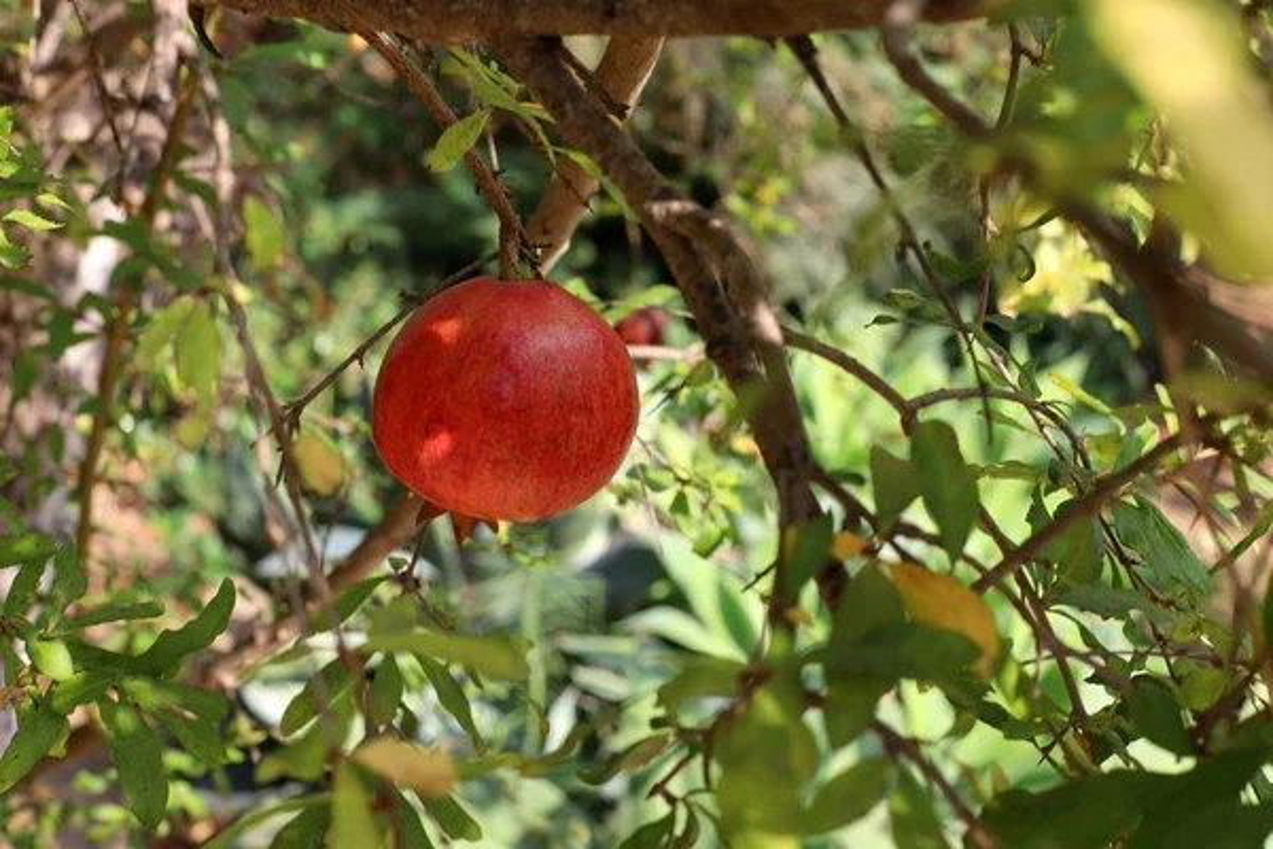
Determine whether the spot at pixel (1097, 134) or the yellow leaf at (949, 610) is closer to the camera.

spot at pixel (1097, 134)

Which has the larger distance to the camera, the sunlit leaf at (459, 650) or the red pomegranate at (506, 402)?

red pomegranate

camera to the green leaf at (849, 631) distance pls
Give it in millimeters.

589

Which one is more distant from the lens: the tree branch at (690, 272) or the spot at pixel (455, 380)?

spot at pixel (455, 380)

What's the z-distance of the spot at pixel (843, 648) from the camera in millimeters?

585

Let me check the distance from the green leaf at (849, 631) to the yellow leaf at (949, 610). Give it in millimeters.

30

